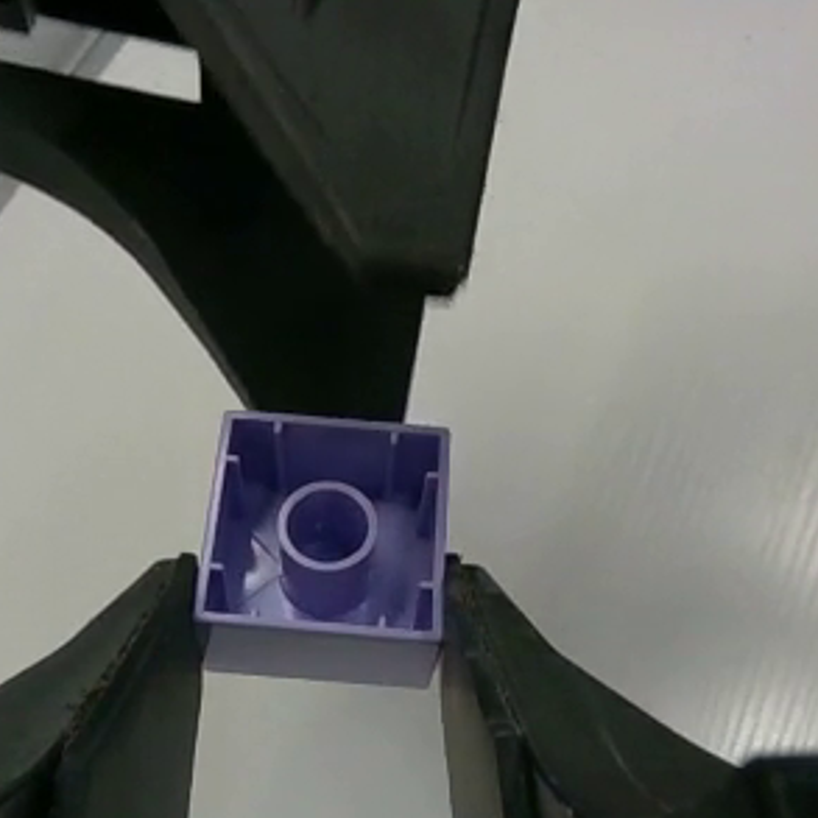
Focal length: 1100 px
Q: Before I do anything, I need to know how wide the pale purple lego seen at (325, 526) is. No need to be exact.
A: 3 cm
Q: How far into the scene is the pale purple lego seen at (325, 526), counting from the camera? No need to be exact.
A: 15 cm
